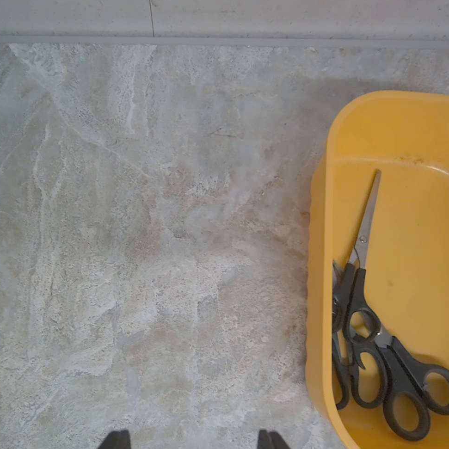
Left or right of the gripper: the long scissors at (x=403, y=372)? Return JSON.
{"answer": "right"}
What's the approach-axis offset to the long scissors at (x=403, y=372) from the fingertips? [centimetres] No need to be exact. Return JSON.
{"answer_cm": 12}
